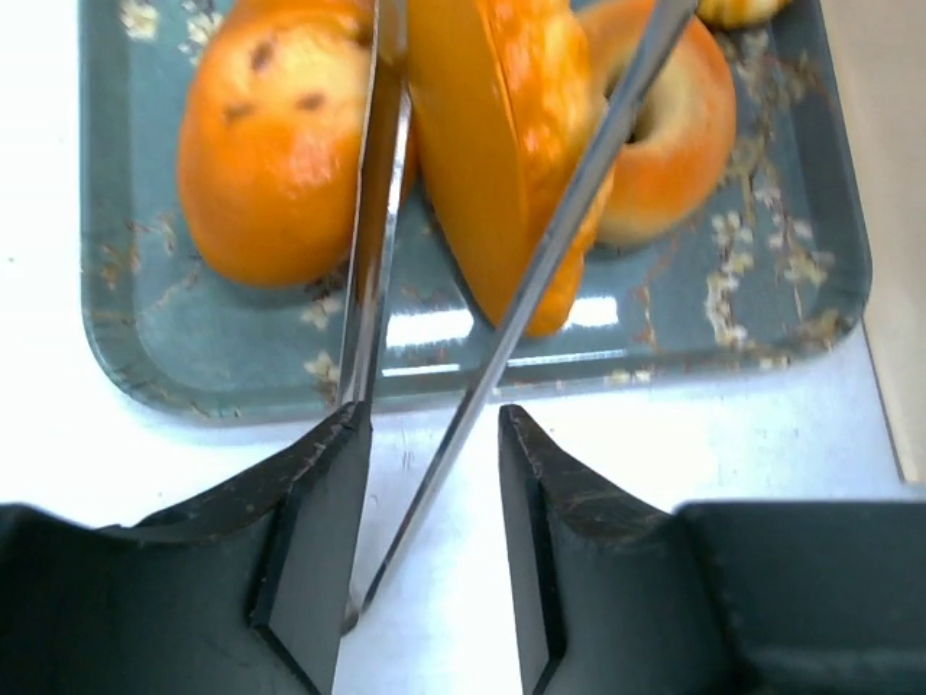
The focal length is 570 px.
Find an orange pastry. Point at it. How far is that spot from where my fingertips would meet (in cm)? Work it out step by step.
Where the fingertips would meet: pixel (431, 417), depth ≈ 14.9 cm
Orange pastry: pixel (271, 131), depth ≈ 17.4 cm
Forward = object depth - fingertip depth = 17.4 - 14.9 = 2.5 cm
Right of the fingertips ≈ -5.0 cm
Down from the fingertips ≈ -8.5 cm
Total distance = sqrt(forward^2 + right^2 + down^2) = sqrt(2.5^2 + (-5.0)^2 + (-8.5)^2) = 10.2 cm
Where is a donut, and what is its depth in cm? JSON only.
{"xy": [670, 165], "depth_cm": 20.3}
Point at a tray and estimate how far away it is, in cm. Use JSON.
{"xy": [757, 285], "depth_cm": 24.1}
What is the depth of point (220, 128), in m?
0.174
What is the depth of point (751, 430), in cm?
23.5
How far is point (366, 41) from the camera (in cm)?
18.2
